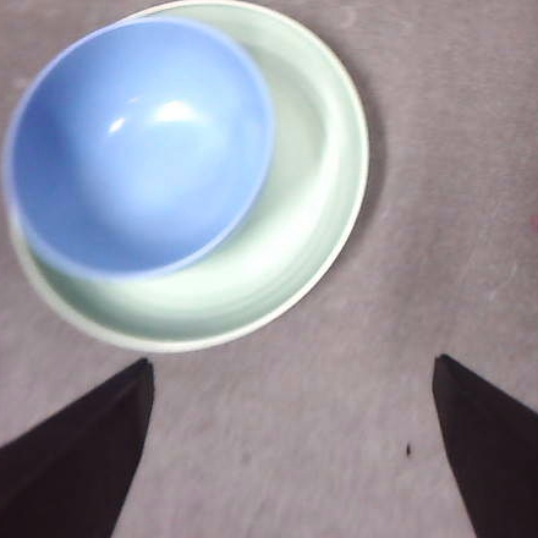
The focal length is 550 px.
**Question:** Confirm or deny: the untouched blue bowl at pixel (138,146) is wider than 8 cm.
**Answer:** Yes.

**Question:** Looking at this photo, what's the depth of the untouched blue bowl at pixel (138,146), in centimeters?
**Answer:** Measured from the camera, the untouched blue bowl at pixel (138,146) is 33.7 cm away.

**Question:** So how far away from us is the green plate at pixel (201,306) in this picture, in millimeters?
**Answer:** The camera sees the green plate at pixel (201,306) at a depth of 302 mm.

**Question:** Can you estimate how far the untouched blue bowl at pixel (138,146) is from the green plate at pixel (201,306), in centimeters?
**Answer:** The Euclidean distance from the green plate at pixel (201,306) to the untouched blue bowl at pixel (138,146) measures 10.9 cm.

